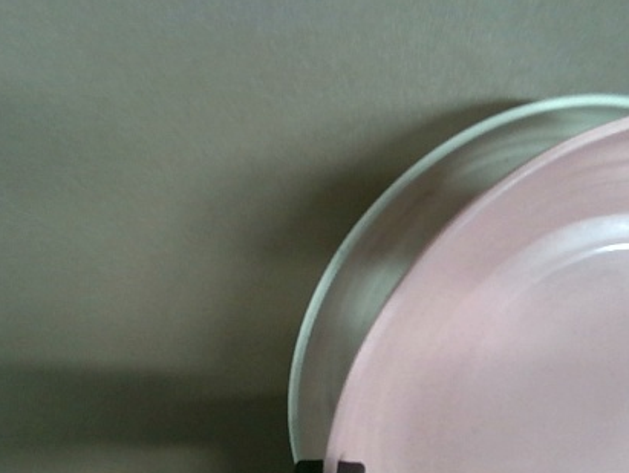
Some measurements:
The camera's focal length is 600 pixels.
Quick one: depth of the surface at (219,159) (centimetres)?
It's 18.4 cm away.
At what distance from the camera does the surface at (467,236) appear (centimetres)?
It's 15.2 cm away.
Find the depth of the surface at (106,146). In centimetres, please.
Roughly 17.8 cm from the viewpoint.
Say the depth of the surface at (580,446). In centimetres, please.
About 18.0 cm.
